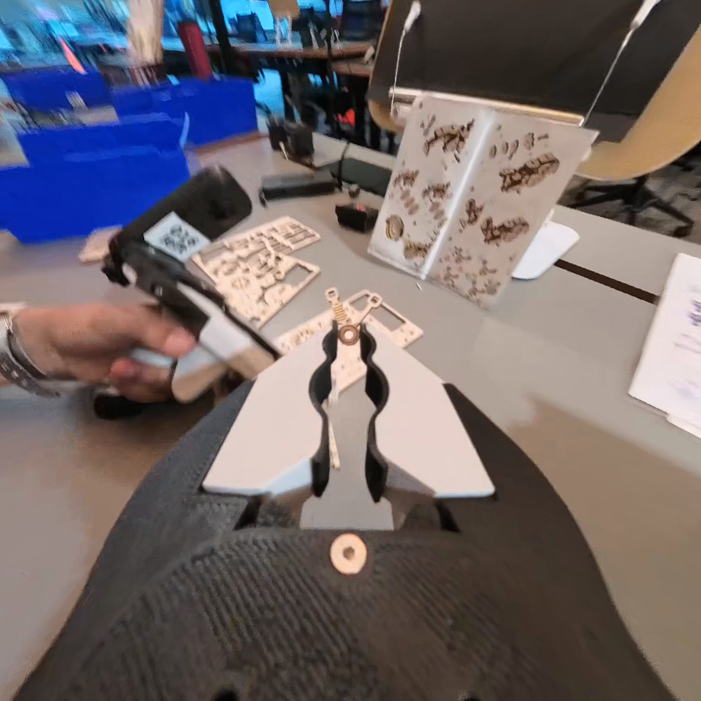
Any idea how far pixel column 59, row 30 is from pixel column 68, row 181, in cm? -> I'd say 617.9cm.
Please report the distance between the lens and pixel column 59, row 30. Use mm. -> Depth: 3802mm.
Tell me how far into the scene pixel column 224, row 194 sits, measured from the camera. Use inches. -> Somewhere near 8.8in.
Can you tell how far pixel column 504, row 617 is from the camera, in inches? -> About 1.7in from the camera.
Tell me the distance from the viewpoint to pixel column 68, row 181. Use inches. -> Close to 15.9in.
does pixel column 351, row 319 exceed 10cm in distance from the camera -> Yes
